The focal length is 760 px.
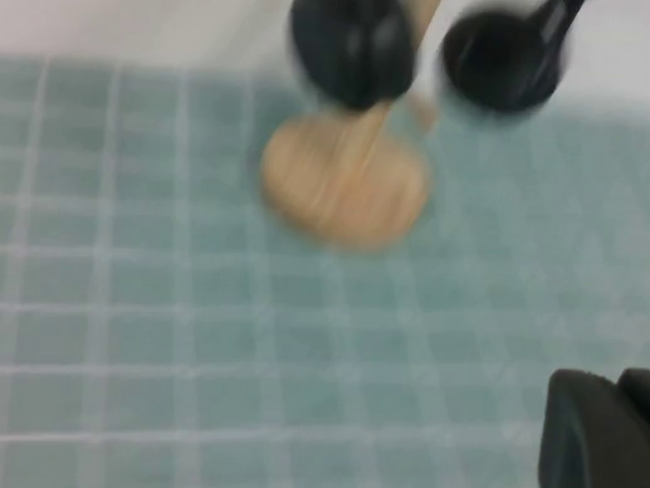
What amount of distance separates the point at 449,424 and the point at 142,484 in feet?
0.576

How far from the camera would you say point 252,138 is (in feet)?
1.900

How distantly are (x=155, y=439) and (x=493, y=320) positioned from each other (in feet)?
0.738

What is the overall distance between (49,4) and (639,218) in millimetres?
463

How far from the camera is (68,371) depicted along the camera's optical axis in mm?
442

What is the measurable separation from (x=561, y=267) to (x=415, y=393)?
0.149m

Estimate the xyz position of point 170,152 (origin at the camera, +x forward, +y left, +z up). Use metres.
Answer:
(0.561, 0.113, 0.067)

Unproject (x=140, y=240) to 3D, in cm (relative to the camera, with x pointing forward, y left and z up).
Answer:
(50.7, 12.2, 0.2)

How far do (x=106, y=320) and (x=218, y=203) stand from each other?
0.118 metres

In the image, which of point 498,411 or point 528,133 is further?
point 528,133

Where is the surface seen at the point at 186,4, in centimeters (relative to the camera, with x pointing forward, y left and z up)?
(58.2, 10.4, 18.0)

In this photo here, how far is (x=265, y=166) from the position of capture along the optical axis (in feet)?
1.790

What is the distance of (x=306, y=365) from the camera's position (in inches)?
18.19

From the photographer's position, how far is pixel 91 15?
0.584 m

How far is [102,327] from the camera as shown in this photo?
46.3 cm

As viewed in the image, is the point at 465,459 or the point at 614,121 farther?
the point at 614,121

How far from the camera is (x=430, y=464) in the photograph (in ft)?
1.404

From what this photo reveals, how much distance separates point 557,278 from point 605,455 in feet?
1.499

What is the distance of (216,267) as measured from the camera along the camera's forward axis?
1.641 feet

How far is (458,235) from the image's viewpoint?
0.541 meters
